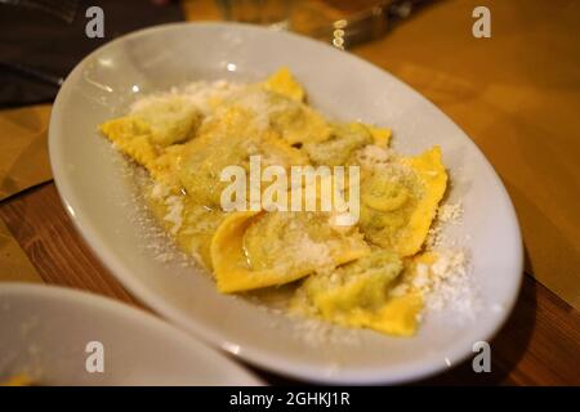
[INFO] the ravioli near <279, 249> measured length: 77 mm
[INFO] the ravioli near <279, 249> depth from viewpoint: 412 mm
